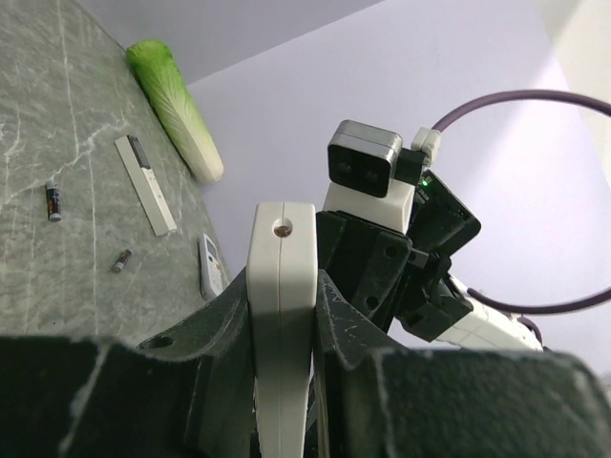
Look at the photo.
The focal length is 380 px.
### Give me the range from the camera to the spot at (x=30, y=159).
It's roughly 362 mm from the lens.

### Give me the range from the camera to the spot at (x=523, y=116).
It's roughly 844 mm from the lens.

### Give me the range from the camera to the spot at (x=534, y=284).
It's roughly 822 mm from the lens.

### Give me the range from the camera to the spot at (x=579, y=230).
It's roughly 824 mm from the lens.

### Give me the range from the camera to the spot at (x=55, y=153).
It's roughly 404 mm from the lens.

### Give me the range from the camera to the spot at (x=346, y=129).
It's roughly 230 mm from the lens.

